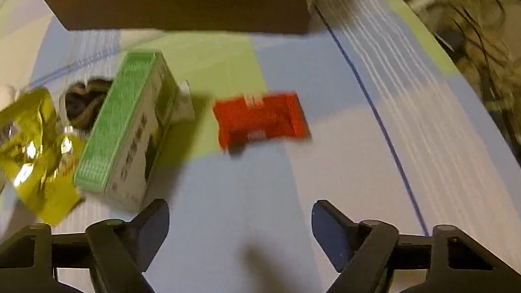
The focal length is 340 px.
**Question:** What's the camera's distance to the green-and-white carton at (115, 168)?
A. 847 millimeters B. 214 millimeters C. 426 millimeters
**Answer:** B.

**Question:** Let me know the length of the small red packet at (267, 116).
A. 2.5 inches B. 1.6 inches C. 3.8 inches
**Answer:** A.

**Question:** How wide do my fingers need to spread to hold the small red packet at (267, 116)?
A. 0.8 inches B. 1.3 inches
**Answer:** B.

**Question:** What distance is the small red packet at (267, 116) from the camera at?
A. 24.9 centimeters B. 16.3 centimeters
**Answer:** A.

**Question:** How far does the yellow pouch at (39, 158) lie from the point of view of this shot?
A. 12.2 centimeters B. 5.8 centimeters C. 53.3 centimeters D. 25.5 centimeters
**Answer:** D.

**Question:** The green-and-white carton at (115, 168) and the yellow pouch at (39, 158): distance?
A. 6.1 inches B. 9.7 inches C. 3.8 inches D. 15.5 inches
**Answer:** C.

